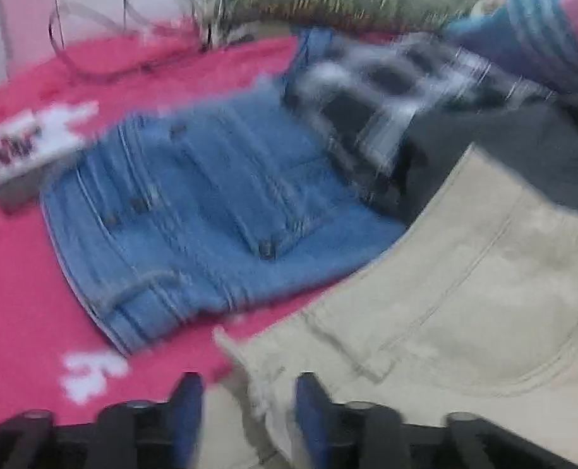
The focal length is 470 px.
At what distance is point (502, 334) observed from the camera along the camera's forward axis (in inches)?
7.87

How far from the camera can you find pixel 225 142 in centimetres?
28.8

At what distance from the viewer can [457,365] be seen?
0.633ft

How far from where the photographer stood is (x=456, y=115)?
0.928ft

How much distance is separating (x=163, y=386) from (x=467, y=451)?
0.499 ft

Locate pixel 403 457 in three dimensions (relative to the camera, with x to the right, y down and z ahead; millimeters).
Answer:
(20, 37, 72)

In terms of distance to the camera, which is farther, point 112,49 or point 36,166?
point 112,49

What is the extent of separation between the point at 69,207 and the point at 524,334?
276 mm

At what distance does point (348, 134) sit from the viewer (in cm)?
29.2

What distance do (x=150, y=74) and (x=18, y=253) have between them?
388 mm

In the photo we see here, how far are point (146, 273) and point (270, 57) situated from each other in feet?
1.53

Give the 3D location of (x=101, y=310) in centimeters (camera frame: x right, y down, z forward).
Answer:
(-8.8, 3.5, 20.9)

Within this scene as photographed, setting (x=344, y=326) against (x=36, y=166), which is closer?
(x=344, y=326)

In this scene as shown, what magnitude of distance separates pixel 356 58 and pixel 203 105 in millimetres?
119

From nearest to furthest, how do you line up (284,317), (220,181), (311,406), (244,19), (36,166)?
(311,406), (284,317), (220,181), (36,166), (244,19)

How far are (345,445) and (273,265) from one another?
6.53 inches

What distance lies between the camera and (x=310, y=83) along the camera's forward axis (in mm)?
312

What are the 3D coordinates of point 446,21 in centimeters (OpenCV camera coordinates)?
(25.2, -34.0, 67.0)

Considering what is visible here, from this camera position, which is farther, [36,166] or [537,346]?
[36,166]

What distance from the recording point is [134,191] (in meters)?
0.29

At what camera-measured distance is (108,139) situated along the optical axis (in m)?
0.31

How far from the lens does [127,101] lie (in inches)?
19.93

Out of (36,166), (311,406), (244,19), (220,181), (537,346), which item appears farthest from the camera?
(244,19)
